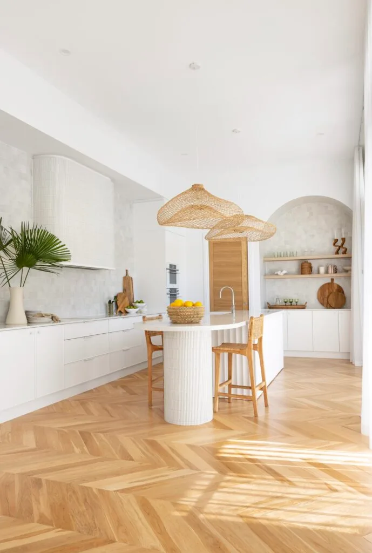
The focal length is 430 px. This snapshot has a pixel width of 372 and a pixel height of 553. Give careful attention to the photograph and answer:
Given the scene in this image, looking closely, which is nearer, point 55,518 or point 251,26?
point 55,518

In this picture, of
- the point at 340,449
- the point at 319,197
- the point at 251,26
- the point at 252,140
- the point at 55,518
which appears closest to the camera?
the point at 55,518

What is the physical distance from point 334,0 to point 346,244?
4.75m

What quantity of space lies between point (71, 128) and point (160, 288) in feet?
10.4

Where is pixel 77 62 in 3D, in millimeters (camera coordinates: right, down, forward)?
(-1029, -2031, 4043)

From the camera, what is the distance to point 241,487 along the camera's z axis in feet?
7.86

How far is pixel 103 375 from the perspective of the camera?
5.24 m

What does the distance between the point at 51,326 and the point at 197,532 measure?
281 centimetres

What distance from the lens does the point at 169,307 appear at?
12.1 ft

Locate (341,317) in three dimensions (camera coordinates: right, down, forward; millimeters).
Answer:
(2505, 665, 6867)

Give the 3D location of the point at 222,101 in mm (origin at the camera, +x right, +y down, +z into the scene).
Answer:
(416, -2009, 4902)

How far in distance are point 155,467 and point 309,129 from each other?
15.9 feet

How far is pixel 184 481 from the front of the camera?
2.49 meters

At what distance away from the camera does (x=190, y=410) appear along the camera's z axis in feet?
11.7

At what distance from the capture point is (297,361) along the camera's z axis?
22.1 ft

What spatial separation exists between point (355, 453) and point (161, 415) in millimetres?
1705

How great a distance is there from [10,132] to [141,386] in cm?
317

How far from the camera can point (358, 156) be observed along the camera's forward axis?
631cm

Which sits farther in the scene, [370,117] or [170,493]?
[370,117]

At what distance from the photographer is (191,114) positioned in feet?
17.1

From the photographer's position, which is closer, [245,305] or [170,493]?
[170,493]

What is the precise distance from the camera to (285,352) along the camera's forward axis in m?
7.22

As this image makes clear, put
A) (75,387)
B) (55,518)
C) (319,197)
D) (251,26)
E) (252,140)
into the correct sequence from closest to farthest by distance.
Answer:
(55,518)
(251,26)
(75,387)
(252,140)
(319,197)
